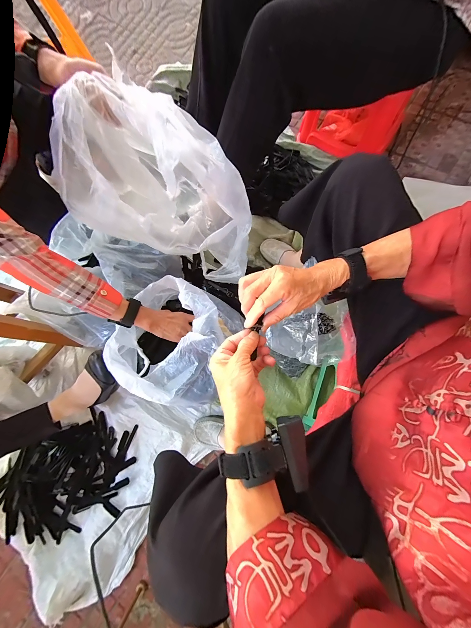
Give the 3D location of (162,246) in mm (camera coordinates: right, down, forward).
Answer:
(-181, -166, 563)

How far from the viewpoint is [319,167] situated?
0.81 m

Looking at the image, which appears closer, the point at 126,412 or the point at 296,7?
the point at 296,7

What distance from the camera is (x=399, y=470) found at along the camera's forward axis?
0.759ft

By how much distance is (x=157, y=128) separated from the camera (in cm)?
42.1

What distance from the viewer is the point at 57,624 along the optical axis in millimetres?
523

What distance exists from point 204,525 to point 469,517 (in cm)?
22.3

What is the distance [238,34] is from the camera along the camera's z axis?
51.2 cm

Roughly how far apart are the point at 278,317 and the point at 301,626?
0.26 m

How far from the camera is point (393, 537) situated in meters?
0.19

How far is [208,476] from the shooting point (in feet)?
0.96

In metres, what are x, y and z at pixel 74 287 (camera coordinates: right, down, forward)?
(-0.293, -0.047, 0.412)

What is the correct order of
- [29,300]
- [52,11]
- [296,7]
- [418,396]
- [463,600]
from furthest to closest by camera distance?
[52,11], [29,300], [296,7], [418,396], [463,600]

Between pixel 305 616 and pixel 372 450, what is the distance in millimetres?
161

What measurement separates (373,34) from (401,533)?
727mm

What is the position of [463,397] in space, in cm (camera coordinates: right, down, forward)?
(20.2, 7.4, 20.0)

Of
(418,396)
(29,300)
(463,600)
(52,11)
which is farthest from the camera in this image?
(52,11)

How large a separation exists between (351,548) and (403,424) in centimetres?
17.0

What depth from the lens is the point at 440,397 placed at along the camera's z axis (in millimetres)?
223

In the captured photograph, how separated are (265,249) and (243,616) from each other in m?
0.72

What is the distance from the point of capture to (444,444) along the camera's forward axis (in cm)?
20.3

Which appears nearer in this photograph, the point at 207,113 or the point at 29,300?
the point at 29,300

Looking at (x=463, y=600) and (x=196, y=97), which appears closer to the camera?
(x=463, y=600)
